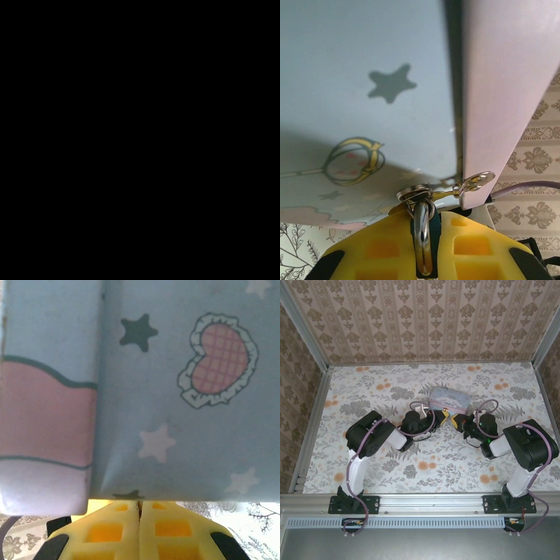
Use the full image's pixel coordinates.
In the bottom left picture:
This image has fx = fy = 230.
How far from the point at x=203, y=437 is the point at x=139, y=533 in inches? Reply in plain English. Around 1.3 in.
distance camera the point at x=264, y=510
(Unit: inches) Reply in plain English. Looks like 5.6 in.
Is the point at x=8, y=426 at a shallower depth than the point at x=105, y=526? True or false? True
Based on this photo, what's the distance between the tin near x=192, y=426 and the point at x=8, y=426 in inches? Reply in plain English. I'd say 1.6 in.
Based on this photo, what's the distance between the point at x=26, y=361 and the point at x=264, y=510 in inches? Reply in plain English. I'd say 6.1 in.
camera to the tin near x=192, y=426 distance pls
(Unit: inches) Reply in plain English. Its depth is about 2.1 in.
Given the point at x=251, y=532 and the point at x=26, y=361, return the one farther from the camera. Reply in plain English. The point at x=251, y=532 is more distant.
